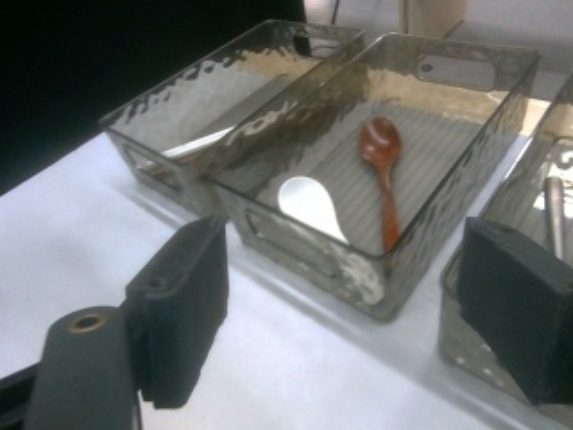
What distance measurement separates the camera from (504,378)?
0.668 feet

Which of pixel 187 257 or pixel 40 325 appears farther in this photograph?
pixel 40 325

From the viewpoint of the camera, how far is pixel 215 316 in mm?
85

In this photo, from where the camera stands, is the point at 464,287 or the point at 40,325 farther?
the point at 40,325

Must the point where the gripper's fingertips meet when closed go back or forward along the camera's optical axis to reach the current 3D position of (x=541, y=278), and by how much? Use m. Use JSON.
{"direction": "back", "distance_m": 0.045}

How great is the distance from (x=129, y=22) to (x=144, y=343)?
67.3cm

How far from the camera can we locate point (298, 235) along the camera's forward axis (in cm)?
25.0

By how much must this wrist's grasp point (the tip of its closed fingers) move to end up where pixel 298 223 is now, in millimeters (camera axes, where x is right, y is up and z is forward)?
(-7, 2, 130)

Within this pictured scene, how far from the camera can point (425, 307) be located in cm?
26.4

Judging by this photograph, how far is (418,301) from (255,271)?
12.9 centimetres

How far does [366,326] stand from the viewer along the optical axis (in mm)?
265

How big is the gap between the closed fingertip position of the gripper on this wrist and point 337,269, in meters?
0.143

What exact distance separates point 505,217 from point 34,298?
0.399m

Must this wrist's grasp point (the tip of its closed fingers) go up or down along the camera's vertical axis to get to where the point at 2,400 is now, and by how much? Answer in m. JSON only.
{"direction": "down", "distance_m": 0.020}

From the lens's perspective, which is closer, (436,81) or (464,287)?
(464,287)

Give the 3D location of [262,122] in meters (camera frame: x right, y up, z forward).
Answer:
(-0.021, 0.082, 0.348)

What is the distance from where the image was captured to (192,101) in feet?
1.535

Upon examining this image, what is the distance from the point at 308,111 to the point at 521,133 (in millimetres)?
205

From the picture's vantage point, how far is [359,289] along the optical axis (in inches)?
9.85

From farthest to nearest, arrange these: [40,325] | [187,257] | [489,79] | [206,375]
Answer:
[489,79]
[40,325]
[206,375]
[187,257]

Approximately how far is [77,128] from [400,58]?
517 mm

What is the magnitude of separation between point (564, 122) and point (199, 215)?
34.5 centimetres

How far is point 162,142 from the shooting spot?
0.456 m

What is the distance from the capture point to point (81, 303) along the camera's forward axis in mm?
337

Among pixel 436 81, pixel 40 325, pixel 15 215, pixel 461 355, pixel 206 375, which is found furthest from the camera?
pixel 15 215

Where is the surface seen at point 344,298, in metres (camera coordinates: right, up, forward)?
(0.041, -0.059, 0.273)

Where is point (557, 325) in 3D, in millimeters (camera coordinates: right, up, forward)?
(46, -19, 63)
